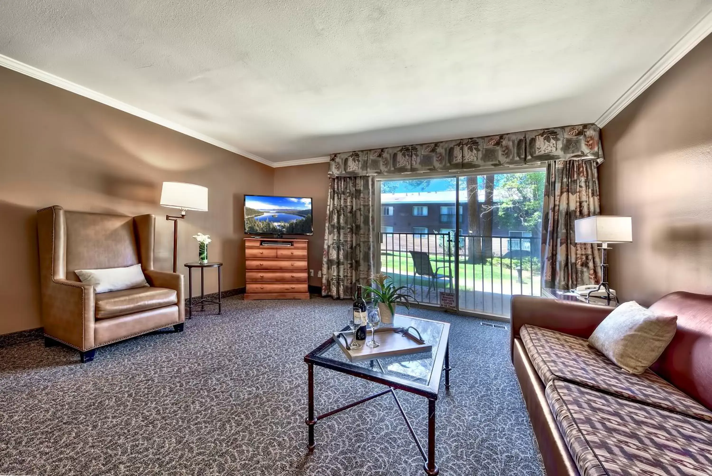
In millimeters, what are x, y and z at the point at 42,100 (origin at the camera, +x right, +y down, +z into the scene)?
(-2790, -1225, 2270)

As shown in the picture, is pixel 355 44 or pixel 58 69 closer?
pixel 355 44

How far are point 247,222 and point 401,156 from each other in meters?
2.58

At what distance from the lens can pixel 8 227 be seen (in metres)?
2.14

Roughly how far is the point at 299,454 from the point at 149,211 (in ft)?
10.6

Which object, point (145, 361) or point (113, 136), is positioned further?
point (113, 136)

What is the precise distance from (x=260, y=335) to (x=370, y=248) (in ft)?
6.57

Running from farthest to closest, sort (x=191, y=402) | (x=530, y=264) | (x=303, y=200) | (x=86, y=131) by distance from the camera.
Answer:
(x=303, y=200), (x=530, y=264), (x=86, y=131), (x=191, y=402)

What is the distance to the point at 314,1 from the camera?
57.7 inches

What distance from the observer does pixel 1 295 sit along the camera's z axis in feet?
6.96

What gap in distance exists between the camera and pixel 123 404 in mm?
1543

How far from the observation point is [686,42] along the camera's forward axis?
5.32ft

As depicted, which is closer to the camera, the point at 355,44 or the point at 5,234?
the point at 355,44

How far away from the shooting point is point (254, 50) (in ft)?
6.10

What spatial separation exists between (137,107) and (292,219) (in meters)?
2.25

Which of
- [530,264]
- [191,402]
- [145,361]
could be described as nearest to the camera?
[191,402]

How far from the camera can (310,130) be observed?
324cm

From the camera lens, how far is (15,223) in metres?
2.18

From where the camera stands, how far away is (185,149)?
341 centimetres

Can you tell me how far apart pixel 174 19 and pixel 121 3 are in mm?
259

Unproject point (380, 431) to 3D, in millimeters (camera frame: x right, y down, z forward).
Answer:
(130, 1045, 1379)

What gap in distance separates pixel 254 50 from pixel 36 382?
2.74 m

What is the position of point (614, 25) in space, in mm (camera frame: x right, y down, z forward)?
(1574, -1295, 1553)
